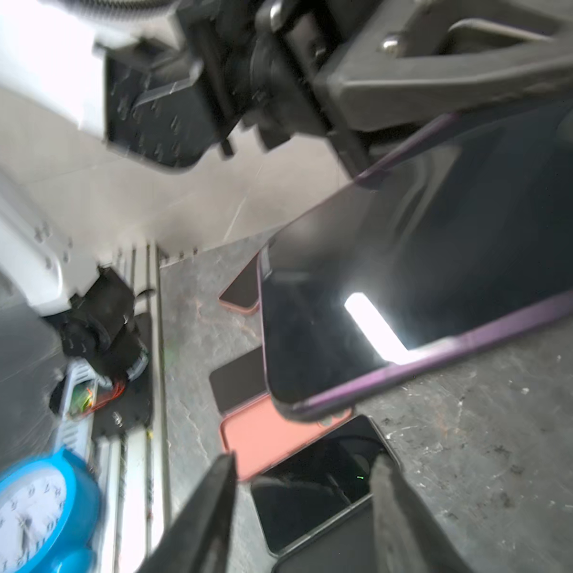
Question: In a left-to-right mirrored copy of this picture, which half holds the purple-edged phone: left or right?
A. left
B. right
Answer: A

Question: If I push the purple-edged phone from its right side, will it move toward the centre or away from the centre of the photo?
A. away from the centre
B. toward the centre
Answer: B

